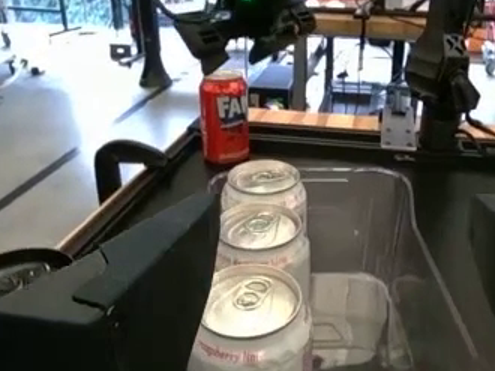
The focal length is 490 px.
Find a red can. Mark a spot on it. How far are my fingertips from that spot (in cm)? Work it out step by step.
Where the fingertips would meet: pixel (347, 217), depth: about 11.0 cm
Red can: pixel (225, 129), depth: about 67.0 cm
Ahead = object depth - fingertip depth = 67.0 - 11.0 = 56.0 cm
Right of the fingertips: about -11.5 cm
Down from the fingertips: about -2.2 cm
Total distance = sqrt(ahead^2 + right^2 + down^2) = sqrt(56.0^2 + (-11.5)^2 + (-2.2)^2) = 57.2 cm
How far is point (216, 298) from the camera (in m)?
0.25
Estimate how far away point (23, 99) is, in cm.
346.4
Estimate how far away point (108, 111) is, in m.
3.25
